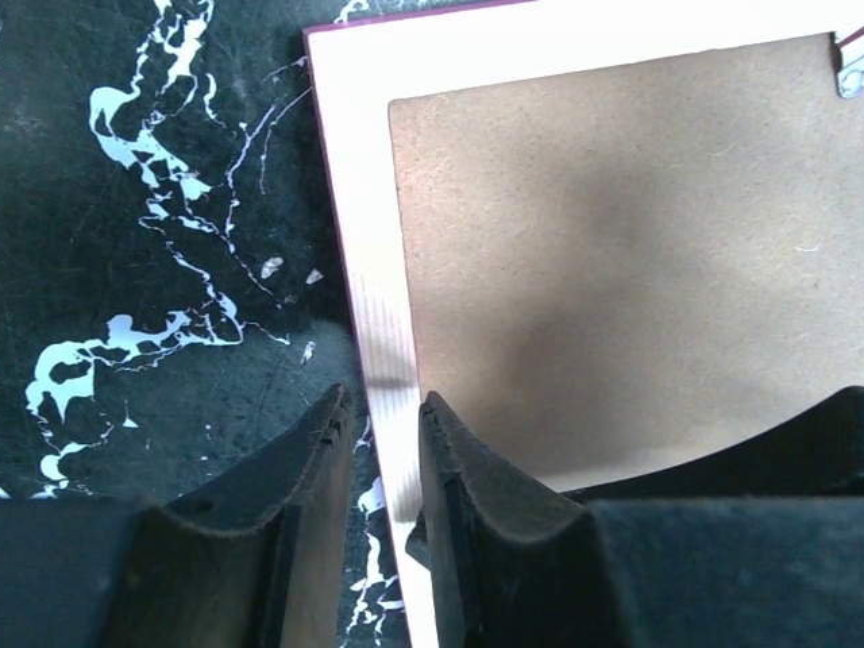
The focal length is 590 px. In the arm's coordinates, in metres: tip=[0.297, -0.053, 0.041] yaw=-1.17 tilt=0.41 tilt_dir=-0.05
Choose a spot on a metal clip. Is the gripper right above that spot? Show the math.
Metal clip: pixel (855, 41)
Spot straight below the gripper: (374, 367)
Offset right in the image ≈ 0.121 m
Offset up in the image ≈ 0.081 m
Image right, in the arm's axes = (cos(yaw), sin(yaw)) = (cos(-1.17), sin(-1.17)) = (0.390, -0.921)
Image up, in the arm's axes = (-sin(yaw), cos(yaw)) = (0.921, 0.390)
Move = offset right × image right + offset up × image up = 0.121 × (0.390, -0.921) + 0.081 × (0.921, 0.390) = (0.122, -0.080) m
New position = tip + move = (0.297, -0.053) + (0.122, -0.080) = (0.419, -0.133) m
Length of the move = √(0.122² + (-0.080)²) = 0.146 m
Lined up (within 0.02 m)? 0.146 ≥ 0.02, so no
